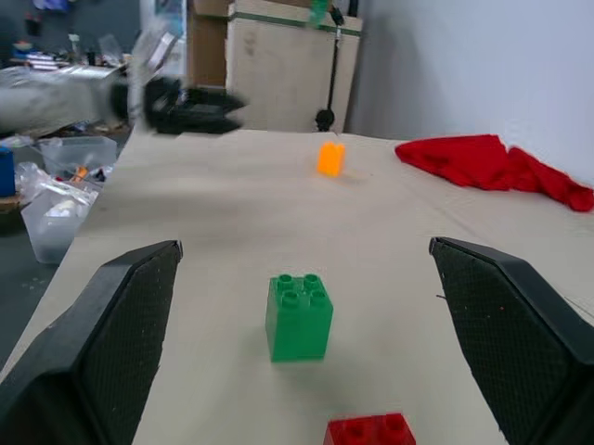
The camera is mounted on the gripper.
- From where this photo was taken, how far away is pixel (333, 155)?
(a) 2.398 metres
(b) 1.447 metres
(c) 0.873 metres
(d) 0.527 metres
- d
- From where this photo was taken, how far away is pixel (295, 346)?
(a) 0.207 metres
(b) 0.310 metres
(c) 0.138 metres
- a
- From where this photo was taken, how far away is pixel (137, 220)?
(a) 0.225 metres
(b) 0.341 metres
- b
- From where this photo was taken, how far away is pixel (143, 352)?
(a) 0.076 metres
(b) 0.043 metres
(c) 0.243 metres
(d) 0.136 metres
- a
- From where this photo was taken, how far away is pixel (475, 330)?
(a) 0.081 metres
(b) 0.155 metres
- a
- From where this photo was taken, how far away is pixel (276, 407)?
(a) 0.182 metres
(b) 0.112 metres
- a
